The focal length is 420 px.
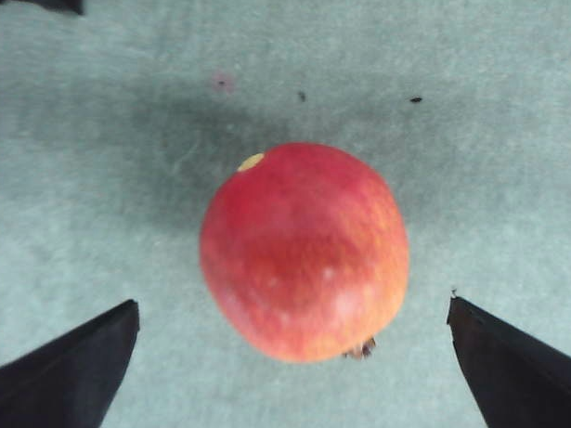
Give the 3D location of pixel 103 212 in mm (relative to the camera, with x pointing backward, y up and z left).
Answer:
(-198, 1, 85)

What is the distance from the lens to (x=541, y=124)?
0.644ft

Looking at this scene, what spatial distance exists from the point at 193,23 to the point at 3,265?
143mm

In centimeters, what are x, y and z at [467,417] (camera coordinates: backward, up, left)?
(-21.3, -10.3, -9.3)

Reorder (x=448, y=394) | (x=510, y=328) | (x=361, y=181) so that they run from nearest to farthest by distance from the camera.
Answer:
(x=510, y=328)
(x=361, y=181)
(x=448, y=394)

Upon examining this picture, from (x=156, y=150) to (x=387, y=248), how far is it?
118 millimetres

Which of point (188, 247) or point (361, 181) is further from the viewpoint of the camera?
point (188, 247)

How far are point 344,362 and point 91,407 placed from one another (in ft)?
0.476

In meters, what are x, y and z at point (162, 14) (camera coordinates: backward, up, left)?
(-0.189, 0.089, 0.055)

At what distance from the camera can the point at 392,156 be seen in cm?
19.7

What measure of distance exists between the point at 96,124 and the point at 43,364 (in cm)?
14.2

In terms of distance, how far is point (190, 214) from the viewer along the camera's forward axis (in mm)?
199

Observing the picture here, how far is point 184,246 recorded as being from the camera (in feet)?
0.658

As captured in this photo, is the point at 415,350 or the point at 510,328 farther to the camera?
the point at 415,350

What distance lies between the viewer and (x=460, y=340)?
0.102 meters

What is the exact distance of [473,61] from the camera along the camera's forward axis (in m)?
0.193

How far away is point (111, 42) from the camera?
190 millimetres

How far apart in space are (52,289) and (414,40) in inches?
8.05

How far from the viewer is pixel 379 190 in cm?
14.5

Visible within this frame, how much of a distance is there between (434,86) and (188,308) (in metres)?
0.157

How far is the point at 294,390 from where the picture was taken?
21.0cm

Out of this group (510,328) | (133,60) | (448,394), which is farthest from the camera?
(448,394)

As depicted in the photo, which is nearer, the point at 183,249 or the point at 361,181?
the point at 361,181
